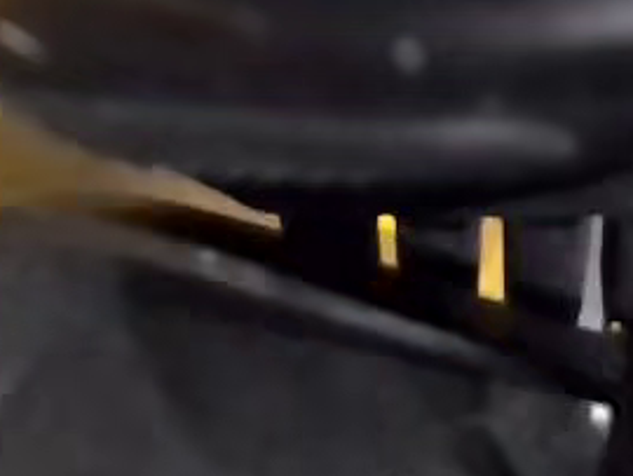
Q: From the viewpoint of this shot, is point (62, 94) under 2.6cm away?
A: nope
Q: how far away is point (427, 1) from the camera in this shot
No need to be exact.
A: approx. 5cm
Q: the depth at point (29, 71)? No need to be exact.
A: approx. 6cm
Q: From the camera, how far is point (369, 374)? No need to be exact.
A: approx. 11cm
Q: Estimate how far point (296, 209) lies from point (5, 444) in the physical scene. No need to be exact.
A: approx. 7cm
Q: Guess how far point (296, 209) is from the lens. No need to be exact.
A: approx. 9cm
